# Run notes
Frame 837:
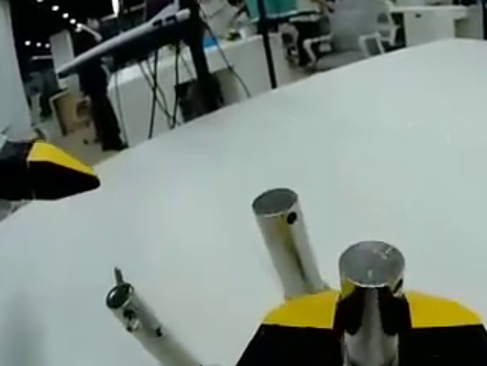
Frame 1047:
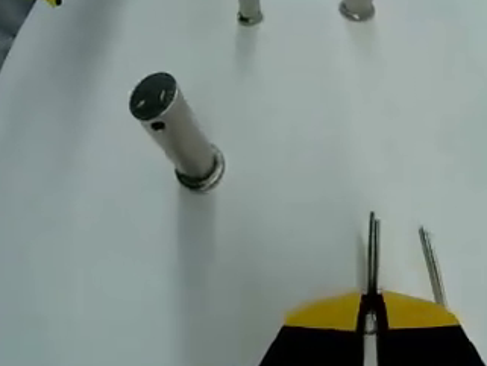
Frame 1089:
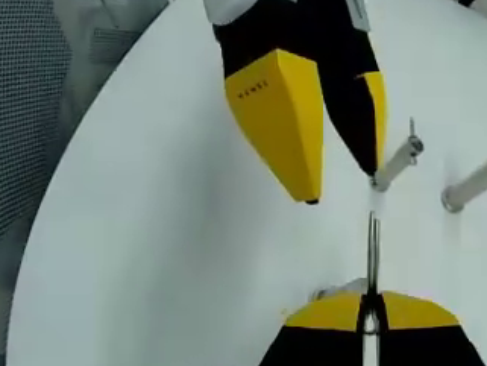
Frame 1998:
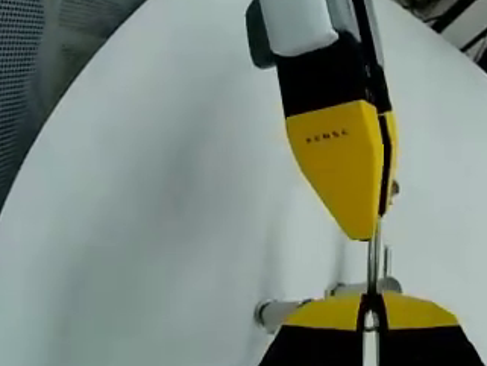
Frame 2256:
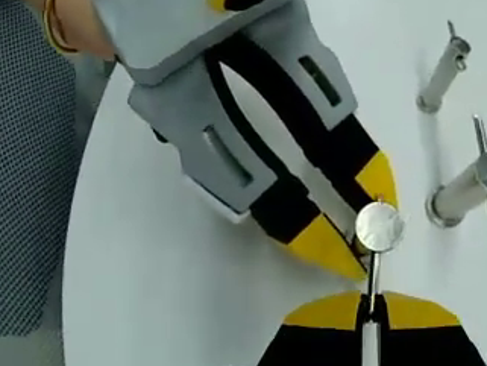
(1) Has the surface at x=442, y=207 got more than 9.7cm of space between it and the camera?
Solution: yes
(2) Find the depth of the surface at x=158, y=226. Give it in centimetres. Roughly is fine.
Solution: 20
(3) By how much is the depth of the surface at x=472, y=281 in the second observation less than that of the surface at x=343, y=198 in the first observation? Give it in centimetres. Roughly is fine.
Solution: 10
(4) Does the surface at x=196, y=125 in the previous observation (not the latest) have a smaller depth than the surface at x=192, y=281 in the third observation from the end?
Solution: no
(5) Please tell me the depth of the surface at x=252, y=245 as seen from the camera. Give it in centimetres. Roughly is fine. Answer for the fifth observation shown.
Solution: 18
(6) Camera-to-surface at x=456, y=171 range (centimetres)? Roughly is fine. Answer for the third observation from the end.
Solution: 25
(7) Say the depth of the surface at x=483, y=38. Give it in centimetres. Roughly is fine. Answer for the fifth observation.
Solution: 19
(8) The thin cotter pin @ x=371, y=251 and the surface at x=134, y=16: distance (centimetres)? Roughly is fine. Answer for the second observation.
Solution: 23
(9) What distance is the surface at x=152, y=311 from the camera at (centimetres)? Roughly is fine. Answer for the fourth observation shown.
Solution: 19
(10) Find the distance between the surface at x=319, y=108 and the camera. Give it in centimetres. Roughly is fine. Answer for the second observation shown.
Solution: 17
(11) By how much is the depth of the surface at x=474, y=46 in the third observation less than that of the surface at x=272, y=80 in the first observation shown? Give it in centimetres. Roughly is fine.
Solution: 145
